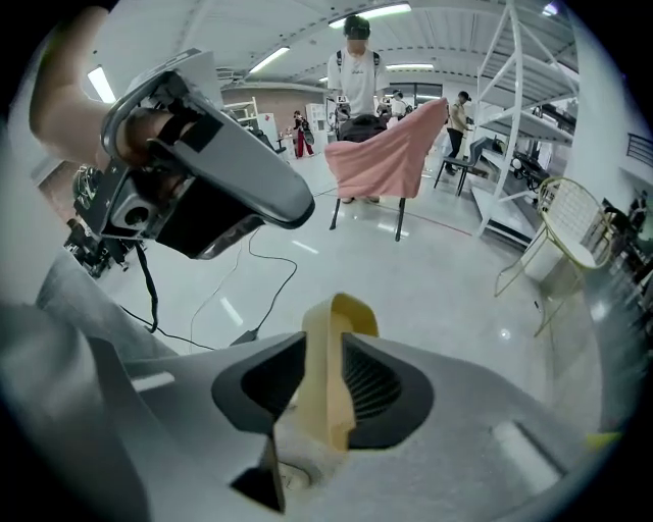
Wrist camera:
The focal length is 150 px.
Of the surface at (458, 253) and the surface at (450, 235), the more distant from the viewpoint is the surface at (450, 235).
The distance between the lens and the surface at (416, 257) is 886 mm.
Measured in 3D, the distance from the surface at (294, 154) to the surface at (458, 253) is 5041 mm.
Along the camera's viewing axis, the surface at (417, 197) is 1519 mm out.
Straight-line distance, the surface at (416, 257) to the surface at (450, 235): 468 mm.
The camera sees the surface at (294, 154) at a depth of 4289 mm.
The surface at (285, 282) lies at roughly 860 mm from the camera.
